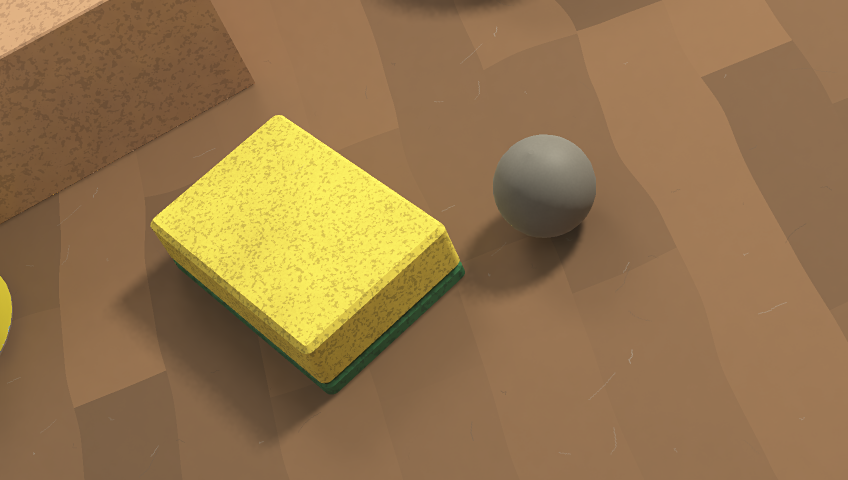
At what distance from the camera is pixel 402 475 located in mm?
527

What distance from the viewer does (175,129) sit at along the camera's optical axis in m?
0.672

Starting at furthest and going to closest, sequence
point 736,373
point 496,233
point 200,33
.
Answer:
point 200,33 > point 496,233 > point 736,373

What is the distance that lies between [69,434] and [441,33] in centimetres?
21.9

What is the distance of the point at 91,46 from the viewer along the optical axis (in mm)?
631

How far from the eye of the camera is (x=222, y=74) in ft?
2.180

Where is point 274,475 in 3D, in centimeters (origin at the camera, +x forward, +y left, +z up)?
(54.3, 5.0, -7.9)

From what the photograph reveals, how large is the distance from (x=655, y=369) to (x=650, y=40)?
15.3 cm

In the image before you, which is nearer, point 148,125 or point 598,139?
point 598,139

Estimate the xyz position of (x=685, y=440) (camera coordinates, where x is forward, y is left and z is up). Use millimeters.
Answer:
(502, -81, -62)

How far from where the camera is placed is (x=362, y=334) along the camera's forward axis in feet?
1.805

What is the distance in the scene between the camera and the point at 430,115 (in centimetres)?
63.0

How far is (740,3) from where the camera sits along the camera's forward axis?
2.024 feet

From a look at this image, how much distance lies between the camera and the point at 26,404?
59.9 cm

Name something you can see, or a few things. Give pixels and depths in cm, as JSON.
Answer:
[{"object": "sponge", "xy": [309, 251], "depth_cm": 56.5}]

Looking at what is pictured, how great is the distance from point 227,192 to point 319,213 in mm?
42

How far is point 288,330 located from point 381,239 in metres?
0.046

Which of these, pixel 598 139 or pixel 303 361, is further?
pixel 598 139
